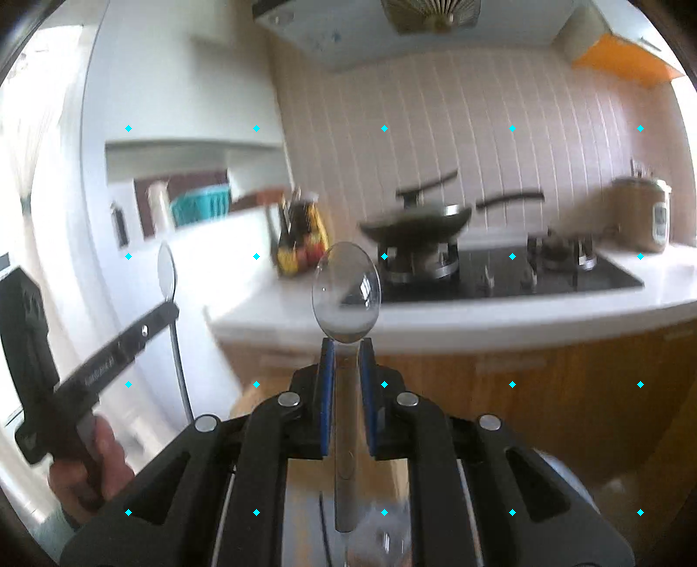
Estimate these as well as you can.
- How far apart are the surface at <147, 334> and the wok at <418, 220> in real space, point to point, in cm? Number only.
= 53.8
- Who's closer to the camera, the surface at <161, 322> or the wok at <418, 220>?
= surface at <161, 322>
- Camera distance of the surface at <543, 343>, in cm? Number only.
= 36.2
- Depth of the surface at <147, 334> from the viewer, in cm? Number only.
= 15.8
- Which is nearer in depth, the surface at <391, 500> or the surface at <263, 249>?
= surface at <391, 500>
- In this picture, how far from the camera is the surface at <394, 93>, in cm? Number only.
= 79.7
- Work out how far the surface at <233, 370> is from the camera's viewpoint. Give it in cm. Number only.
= 69.3
